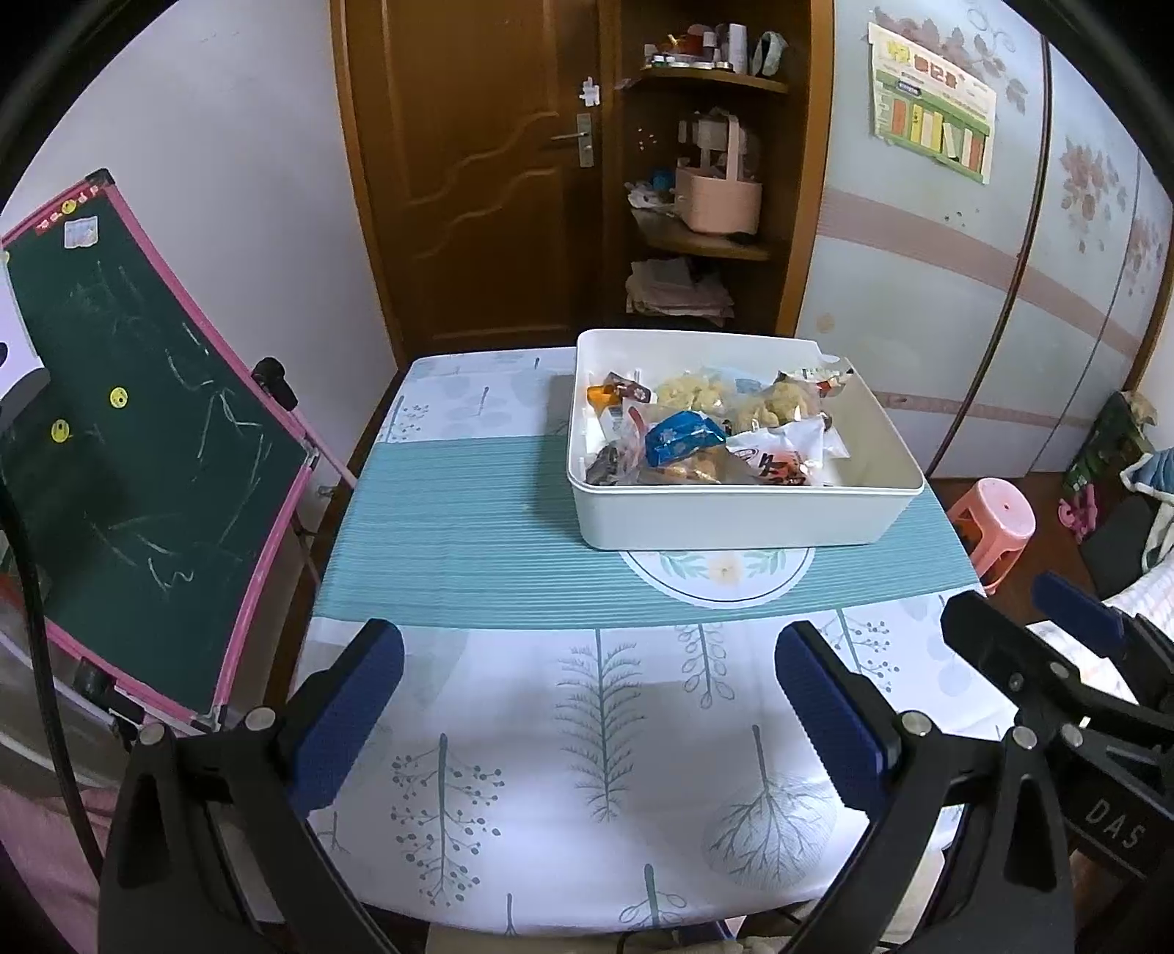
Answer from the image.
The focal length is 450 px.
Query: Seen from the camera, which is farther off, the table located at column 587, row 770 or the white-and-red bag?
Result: the white-and-red bag
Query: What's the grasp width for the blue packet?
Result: around 3.8 centimetres
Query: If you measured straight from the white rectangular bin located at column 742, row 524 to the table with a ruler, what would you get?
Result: around 21.8 centimetres
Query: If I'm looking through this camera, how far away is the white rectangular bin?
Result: around 34.4 centimetres
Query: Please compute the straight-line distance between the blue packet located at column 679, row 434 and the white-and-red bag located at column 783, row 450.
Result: around 9.2 centimetres
